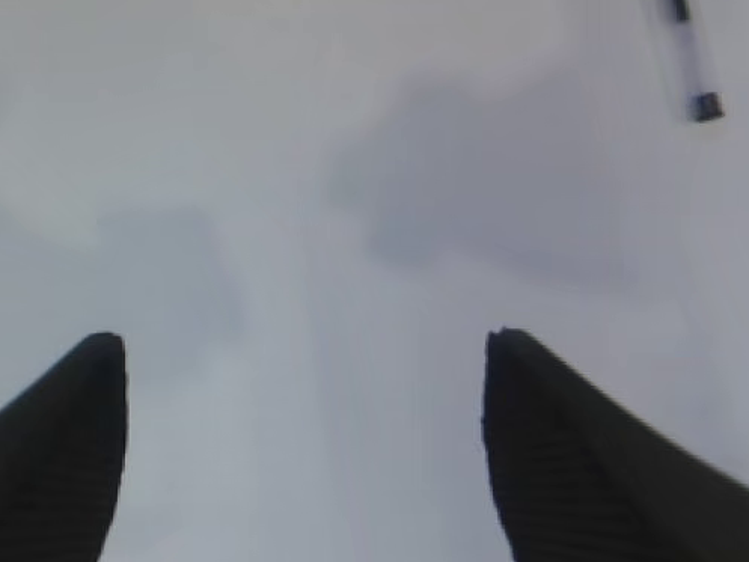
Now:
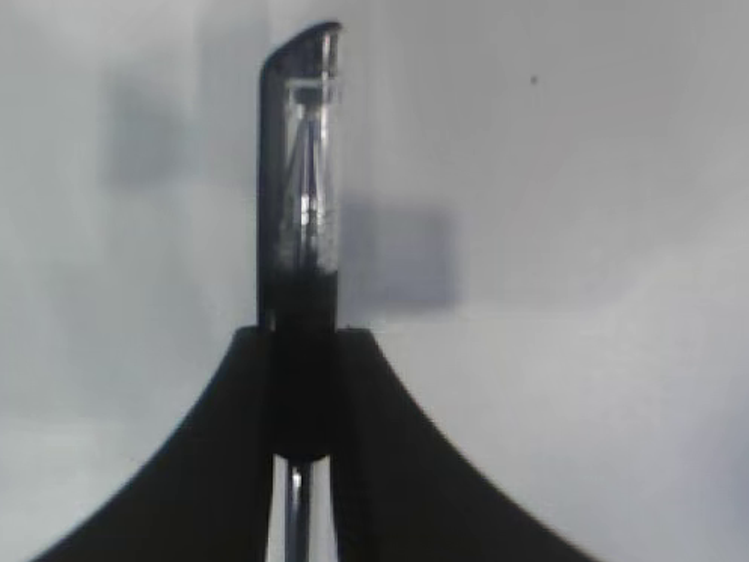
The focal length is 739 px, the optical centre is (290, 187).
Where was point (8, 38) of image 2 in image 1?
out of view
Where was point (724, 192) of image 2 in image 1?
out of view
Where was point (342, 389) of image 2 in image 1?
on the gripper
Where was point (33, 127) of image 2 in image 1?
out of view
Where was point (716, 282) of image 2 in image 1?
out of view
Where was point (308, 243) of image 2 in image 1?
out of view
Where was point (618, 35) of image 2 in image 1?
out of view
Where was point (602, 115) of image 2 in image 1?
out of view
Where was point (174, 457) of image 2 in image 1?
on the gripper
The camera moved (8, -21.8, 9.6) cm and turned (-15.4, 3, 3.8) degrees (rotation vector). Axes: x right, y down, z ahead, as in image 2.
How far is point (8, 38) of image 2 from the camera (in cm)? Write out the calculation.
In image 1: out of view, so can't triangulate
Estimated depth ≈ 14.2 cm
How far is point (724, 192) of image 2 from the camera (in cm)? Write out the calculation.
In image 1: out of view, so can't triangulate
Estimated depth ≈ 14.4 cm
